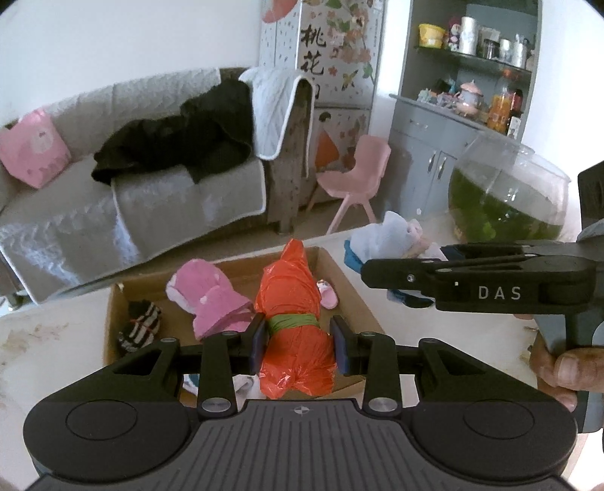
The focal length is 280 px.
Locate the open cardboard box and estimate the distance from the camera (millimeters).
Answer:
(358, 298), 358 millimeters

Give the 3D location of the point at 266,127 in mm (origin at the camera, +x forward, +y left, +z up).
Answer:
(974, 133, 479)

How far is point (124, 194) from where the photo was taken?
83.6cm

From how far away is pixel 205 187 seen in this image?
0.964 meters

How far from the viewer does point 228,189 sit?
40.11 inches

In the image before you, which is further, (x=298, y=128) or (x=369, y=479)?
(x=298, y=128)

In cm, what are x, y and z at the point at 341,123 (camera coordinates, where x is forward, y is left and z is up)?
(134.1, -20.7, 68.8)

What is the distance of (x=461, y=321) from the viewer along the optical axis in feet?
1.310

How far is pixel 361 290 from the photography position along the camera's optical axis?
1.446 ft

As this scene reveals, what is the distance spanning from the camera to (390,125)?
1.301 metres

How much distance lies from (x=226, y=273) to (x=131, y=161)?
2.448 feet

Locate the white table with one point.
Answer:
[49, 340]

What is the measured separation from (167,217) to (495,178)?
1.013 m

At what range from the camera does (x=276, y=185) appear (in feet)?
3.797

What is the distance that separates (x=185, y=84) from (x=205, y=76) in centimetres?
11.7

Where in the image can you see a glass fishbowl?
(505, 196)

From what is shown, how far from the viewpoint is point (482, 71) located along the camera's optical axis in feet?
3.252

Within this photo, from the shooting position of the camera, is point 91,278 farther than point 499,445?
Yes

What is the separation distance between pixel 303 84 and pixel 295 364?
3.397 ft

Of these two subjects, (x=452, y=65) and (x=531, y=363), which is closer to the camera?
(x=531, y=363)
